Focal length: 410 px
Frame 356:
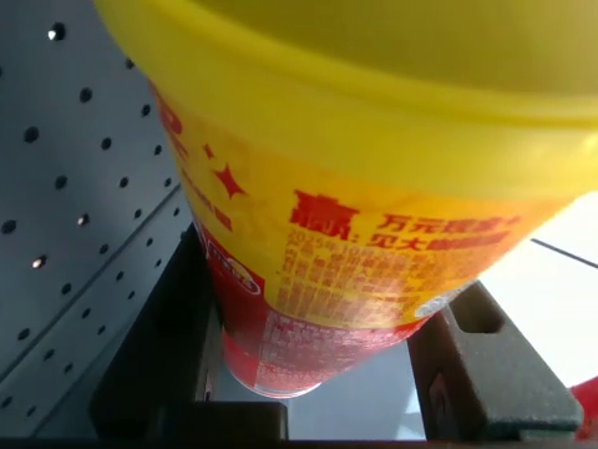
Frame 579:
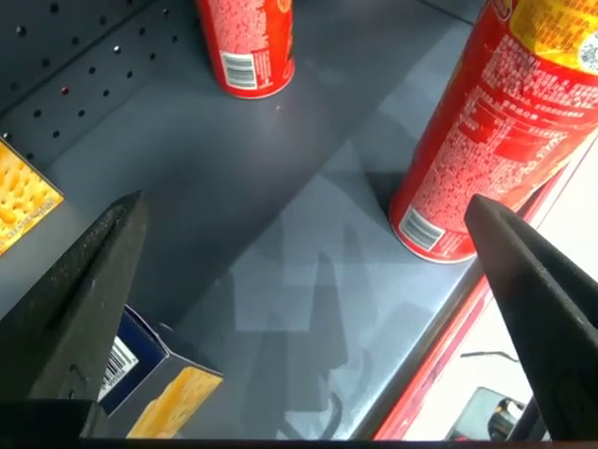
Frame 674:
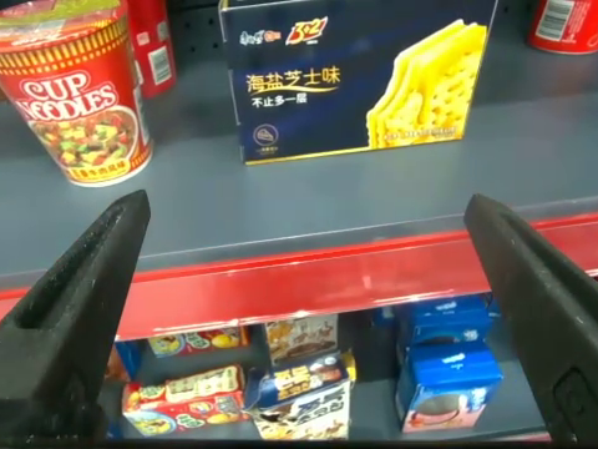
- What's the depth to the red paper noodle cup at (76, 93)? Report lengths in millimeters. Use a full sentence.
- The depth at the red paper noodle cup at (76, 93) is 232 mm.
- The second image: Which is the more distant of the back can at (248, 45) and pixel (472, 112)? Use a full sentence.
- When the back can at (248, 45) and pixel (472, 112) are compared by camera distance, the farther is the back can at (248, 45).
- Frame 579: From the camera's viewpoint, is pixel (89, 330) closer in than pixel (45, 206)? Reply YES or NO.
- YES.
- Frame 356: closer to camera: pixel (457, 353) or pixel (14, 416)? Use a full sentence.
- Measured from the camera, the closer of pixel (457, 353) and pixel (14, 416) is pixel (457, 353).
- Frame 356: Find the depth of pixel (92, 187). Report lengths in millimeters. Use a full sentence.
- From where the picture was taken, pixel (92, 187) is about 170 mm away.
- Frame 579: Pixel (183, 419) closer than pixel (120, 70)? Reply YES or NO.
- YES.
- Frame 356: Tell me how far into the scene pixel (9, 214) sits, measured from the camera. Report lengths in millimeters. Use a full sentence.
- From the look of it, pixel (9, 214) is 138 mm from the camera.
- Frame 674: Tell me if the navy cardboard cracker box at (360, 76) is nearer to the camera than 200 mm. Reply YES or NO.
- NO.
